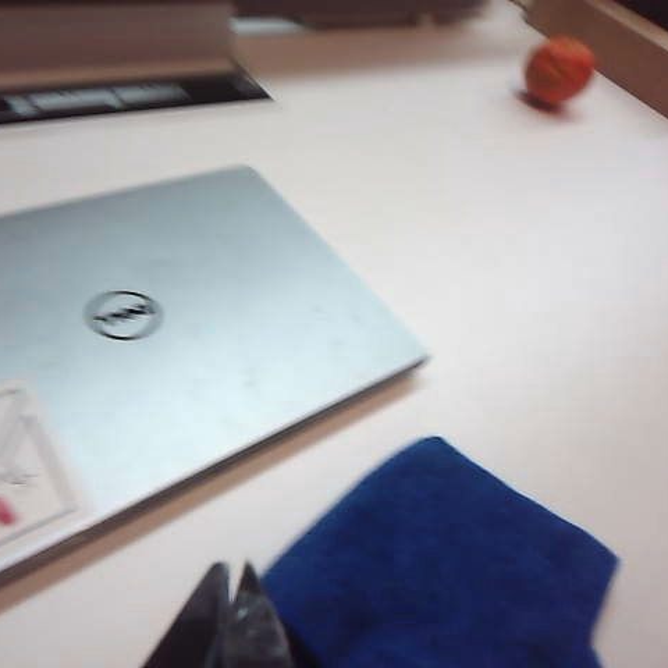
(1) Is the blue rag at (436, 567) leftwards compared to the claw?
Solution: No.
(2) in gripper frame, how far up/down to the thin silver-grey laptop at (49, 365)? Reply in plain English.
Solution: Shift 0.100 m down.
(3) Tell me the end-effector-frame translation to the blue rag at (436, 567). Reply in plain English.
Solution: Move the gripper 0.078 m to the right, 0.175 m down and 0.157 m forward.
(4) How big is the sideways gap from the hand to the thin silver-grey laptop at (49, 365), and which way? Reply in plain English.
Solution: 0.125 m to the left, more or less.
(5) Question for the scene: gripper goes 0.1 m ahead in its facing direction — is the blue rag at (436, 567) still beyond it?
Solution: Yes.
